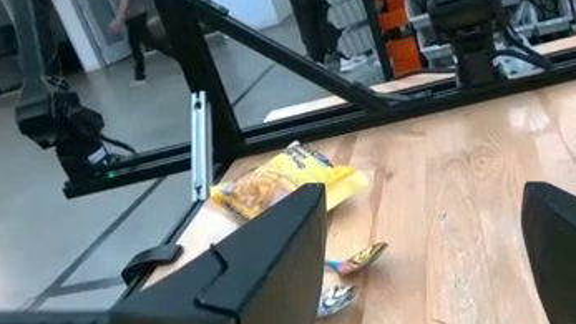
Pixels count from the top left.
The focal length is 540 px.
With respect to the fingers, the yellow ramen packet is located on the left.
The approach-axis offset between the TCP and the yellow ramen packet is 38.9 cm.
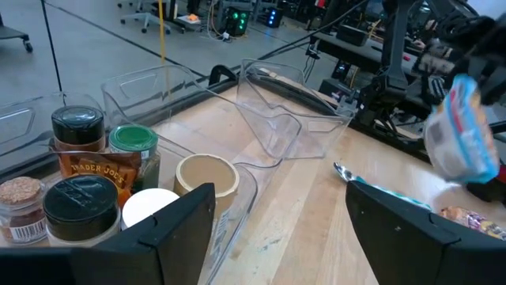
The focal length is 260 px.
With respect to the fingers, the white lid @ (152, 199) is located on the left.
The approach-axis offset between the TCP and the white lid @ (152, 199) is 7.3 cm.
